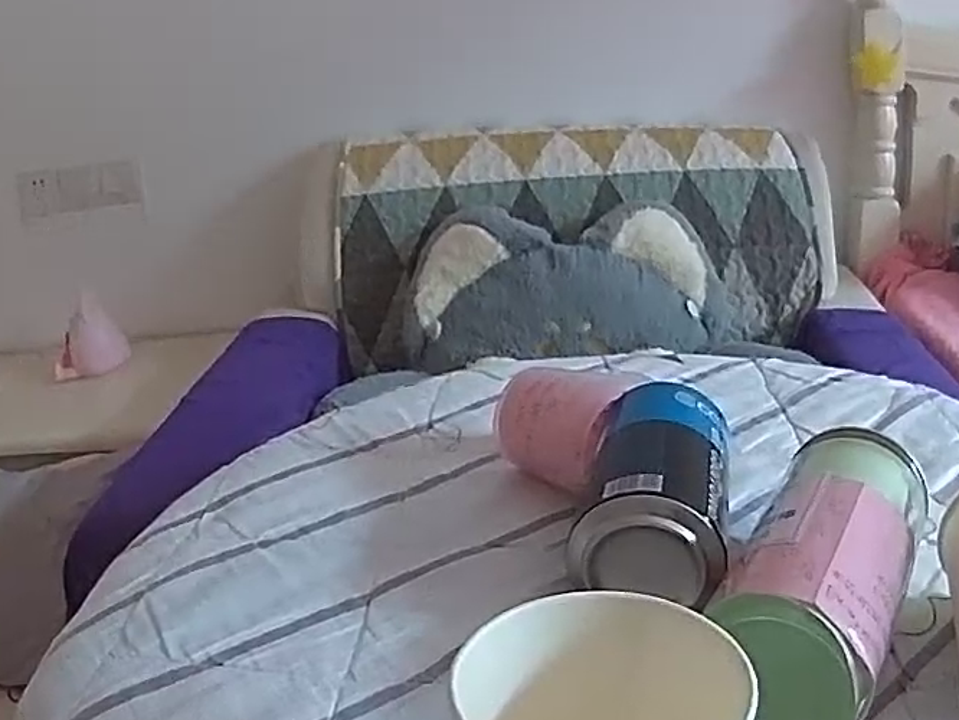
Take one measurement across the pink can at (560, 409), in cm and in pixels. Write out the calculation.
Real size ~ 6.0 cm
Opposite edges: (526, 476), (580, 371)
Size in pixels = sqrt((580 - 526)**2 + (476 - 371)**2) = 118 px
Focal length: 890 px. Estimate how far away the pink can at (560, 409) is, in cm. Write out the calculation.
Depth = focal length * real size / size in pixels = 890 * 6.0 / 118 = 45.3 cm
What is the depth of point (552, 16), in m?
1.185
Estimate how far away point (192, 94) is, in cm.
129.1
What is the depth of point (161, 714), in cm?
32.2
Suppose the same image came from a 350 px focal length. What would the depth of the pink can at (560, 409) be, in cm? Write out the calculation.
Depth = focal length * real size / size in pixels = 350 * 6.0 / 118 = 17.8 cm
